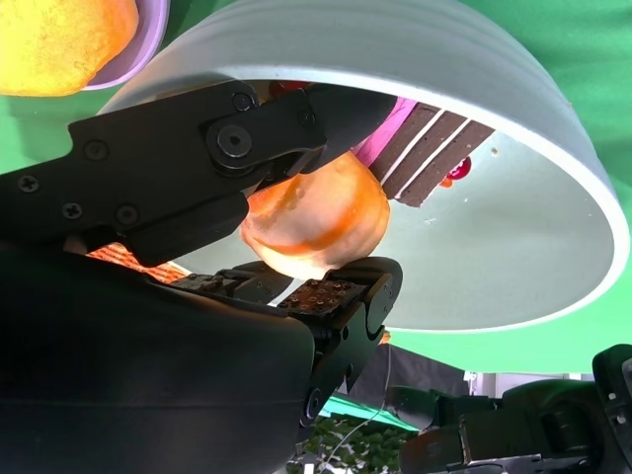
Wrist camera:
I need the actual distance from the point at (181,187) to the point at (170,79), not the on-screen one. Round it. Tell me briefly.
Around 3 cm, point to point.
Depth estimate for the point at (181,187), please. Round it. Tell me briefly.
It's about 7 cm away.
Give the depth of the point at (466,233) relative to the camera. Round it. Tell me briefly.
The camera is 22 cm from the point at (466,233).
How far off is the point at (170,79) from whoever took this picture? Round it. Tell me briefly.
About 8 cm.
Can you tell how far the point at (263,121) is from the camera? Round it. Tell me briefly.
Estimated at 8 cm.
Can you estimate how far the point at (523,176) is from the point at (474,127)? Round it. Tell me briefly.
Just about 4 cm.
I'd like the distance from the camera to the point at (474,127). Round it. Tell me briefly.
Estimated at 16 cm.
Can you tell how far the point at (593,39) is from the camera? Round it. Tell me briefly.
Somewhere near 15 cm.
